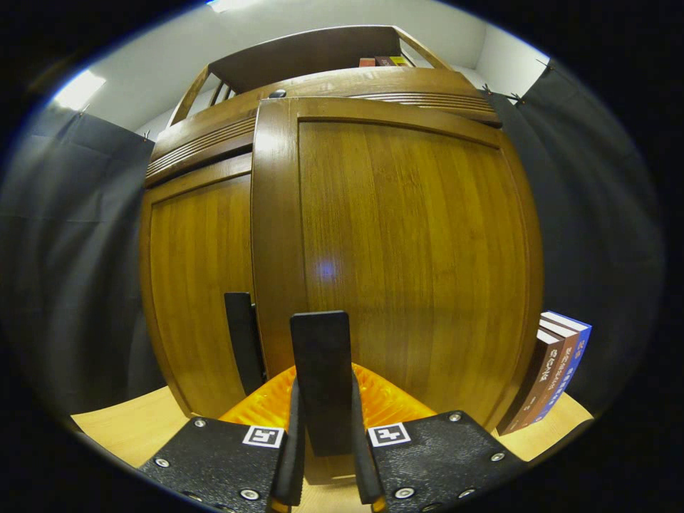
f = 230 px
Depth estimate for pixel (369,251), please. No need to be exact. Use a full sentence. Seen from the camera, pixel (369,251) lies at a depth of 0.16 meters.
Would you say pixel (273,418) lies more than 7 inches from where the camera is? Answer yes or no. no
